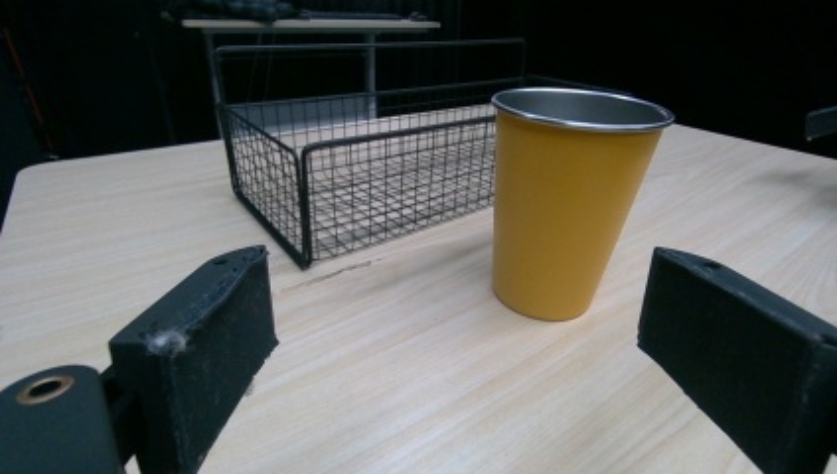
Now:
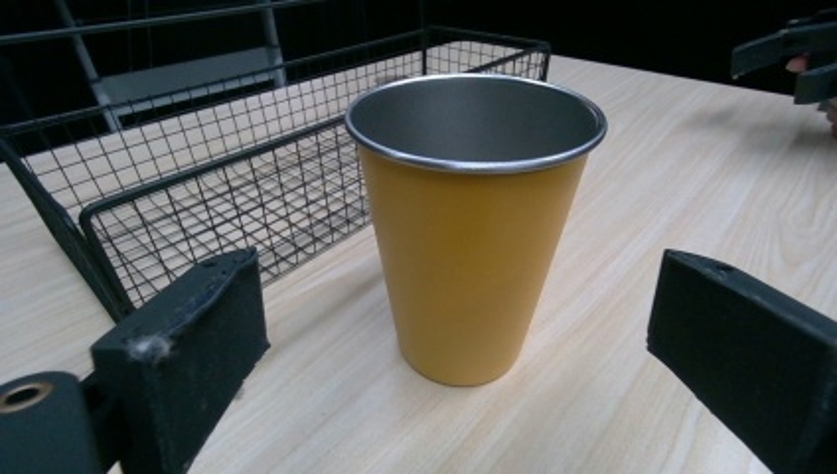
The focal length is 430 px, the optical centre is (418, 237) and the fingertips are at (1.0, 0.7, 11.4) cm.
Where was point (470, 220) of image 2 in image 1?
[572, 166]
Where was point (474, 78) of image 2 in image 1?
[579, 91]
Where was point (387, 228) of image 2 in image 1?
[511, 174]
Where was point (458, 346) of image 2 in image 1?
[545, 277]
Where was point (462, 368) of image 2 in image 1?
[544, 300]
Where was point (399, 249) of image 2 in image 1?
[517, 190]
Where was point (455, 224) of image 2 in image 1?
[561, 168]
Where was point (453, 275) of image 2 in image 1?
[552, 210]
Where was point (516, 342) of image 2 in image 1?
[589, 291]
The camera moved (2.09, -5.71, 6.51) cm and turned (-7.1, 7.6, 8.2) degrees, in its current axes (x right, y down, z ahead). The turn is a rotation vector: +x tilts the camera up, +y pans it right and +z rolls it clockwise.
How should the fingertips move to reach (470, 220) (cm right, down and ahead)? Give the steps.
Match in image 1: (572, 166)
Lens distortion: small
Without the rotation = (572, 166) rotated by (7.1, -7.6, -8.2) degrees = (499, 96)
Disparity in y = 96 - 220 = -124 px
Pixels from centre = 96 - 237 = -141 px
Depth = (focal length * move down - pixels from centre * move ahead) / disparity = (430 * (-5.71) - (-141) * 6.51) / (-124) = (-2455.3 - (-917.91)) / (-124) = -1537.39 / (-124) = 12.4 cm
Right of the camera = (x - centre x) * depth / focal length = (470 - 418) * 12.4 / 430 = 1.5 cm
Down from the camera = (y - centre y) * depth / focal length = (220 - 237) * 12.4 / 430 = -0.5 cm
From the fingertips = (right, down, depth) - fingertips = (1.5, -0.5, 12.4) - (1.0, 0.7, 11.4) = (0.5, -1.2, 1.0) cm
If I closed now, would that point be between the fingertips? maybe
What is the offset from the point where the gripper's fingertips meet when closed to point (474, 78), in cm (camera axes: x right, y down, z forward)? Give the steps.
Match in image 1: (579, 91)
Lens distortion: small
Without the rotation = (579, 91) rotated by (7.1, -7.6, -8.2) degrees = (497, 17)
Disparity in y = 17 - 78 = -61 px
Pixels from centre = 17 - 237 = -220 px
Depth = (focal length * move down - pixels from centre * move ahead) / disparity = (430 * (-5.71) - (-220) * 6.51) / (-61) = (-2455.3 - (-1432.2)) / (-61) = -1023.1 / (-61) = 16.8 cm
Right of the camera = (x - centre x) * depth / focal length = (474 - 418) * 16.8 / 430 = 2.2 cm
Down from the camera = (y - centre y) * depth / focal length = (78 - 237) * 16.8 / 430 = -6.2 cm
From the fingertips = (right, down, depth) - fingertips = (2.2, -6.2, 16.8) - (1.0, 0.7, 11.4) = (1.2, -6.9, 5.4) cm
If I closed now, would that point be between the fingertips? no
